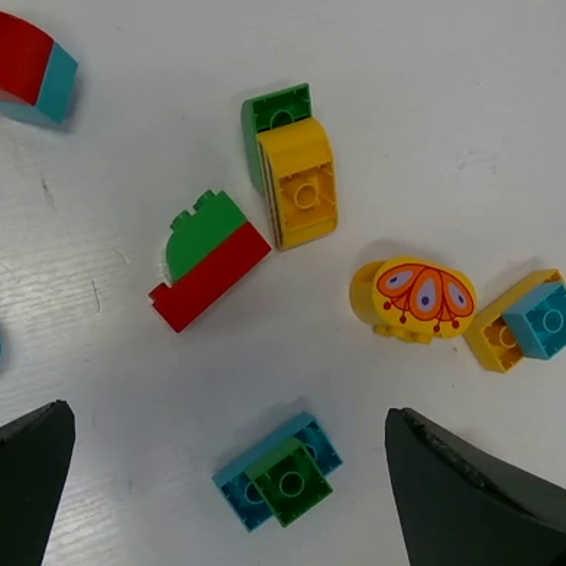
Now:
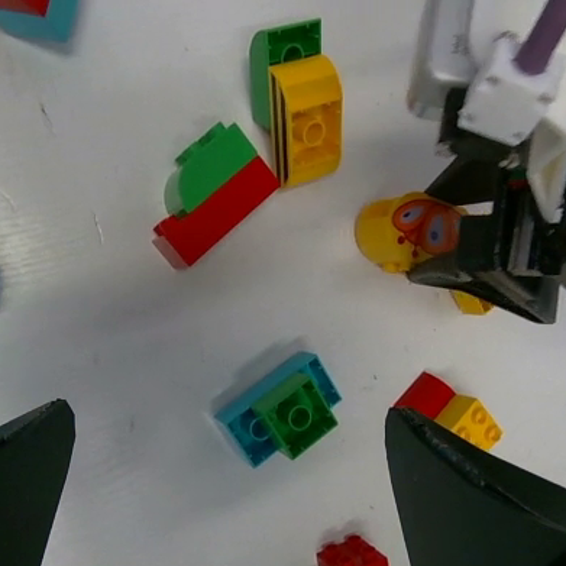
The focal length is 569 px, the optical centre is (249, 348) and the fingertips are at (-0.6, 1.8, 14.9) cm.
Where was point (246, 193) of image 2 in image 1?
[237, 257]
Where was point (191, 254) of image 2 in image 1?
[183, 318]
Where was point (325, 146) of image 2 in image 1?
[320, 207]
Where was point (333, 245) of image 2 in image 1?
[334, 305]
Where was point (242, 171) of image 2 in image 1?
[232, 236]
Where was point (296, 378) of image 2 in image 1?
[290, 442]
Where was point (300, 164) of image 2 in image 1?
[294, 226]
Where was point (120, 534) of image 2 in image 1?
out of view
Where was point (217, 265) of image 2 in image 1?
[212, 328]
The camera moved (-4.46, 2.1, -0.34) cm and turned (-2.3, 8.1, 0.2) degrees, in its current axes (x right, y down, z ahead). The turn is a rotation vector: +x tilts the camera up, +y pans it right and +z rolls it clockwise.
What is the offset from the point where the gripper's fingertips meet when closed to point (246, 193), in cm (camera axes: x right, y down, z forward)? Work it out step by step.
Same point in image 1: (237, 257)
Lens distortion: small
With the camera's turn undone = (237, 257) rotated by (2.3, -8.1, -0.2) degrees = (155, 232)
Shift in x = 155 - 246 = -91 px
Pixels from centre = 155 - 249 = -94 px
Depth = (focal length * move right - pixels from centre * move ahead) / shift = (569 * (-4.46) - (-94) * (-0.34)) / (-91) = (-2537.74 - 31.96) / (-91) = -2569.7 / (-91) = 28.2 cm
Right of the camera = (x - centre x) * depth / focal length = (246 - 249) * 28.2 / 569 = -0.1 cm
Down from the camera = (y - centre y) * depth / focal length = (193 - 348) * 28.2 / 569 = -7.7 cm
Offset = (right, down, depth) - fingertips = (-0.1, -7.7, 28.2) - (-0.6, 1.8, 14.9) = (0.5, -9.5, 13.3) cm
Between the fingers? no
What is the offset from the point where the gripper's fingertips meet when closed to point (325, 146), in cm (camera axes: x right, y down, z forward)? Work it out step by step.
Same point in image 1: (320, 207)
Lens distortion: small
With the camera's turn undone = (320, 207) rotated by (2.3, -8.1, -0.2) degrees = (239, 184)
Shift in x = 239 - 325 = -86 px
Pixels from centre = 239 - 249 = -10 px
Depth = (focal length * move right - pixels from centre * move ahead) / shift = (569 * (-4.46) - (-10) * (-0.34)) / (-86) = (-2537.74 - 3.4) / (-86) = -2541.14 / (-86) = 29.5 cm
Right of the camera = (x - centre x) * depth / focal length = (325 - 249) * 29.5 / 569 = 3.9 cm
Down from the camera = (y - centre y) * depth / focal length = (146 - 348) * 29.5 / 569 = -10.5 cm
Offset = (right, down, depth) - fingertips = (3.9, -10.5, 29.5) - (-0.6, 1.8, 14.9) = (4.5, -12.3, 14.6) cm
Between the fingers? no
